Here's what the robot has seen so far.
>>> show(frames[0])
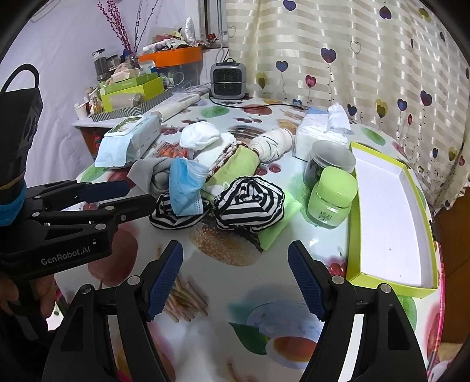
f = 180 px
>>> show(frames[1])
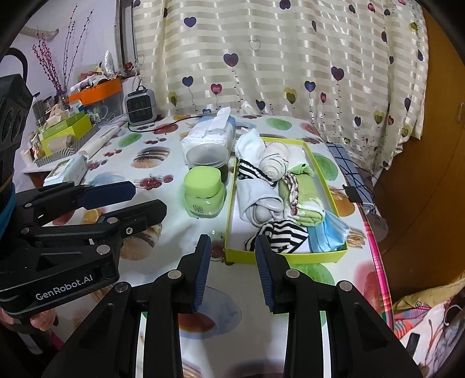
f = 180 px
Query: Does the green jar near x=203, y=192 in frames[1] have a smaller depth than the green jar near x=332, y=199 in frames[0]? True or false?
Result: False
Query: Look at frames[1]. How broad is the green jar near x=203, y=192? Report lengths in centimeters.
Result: 6.0
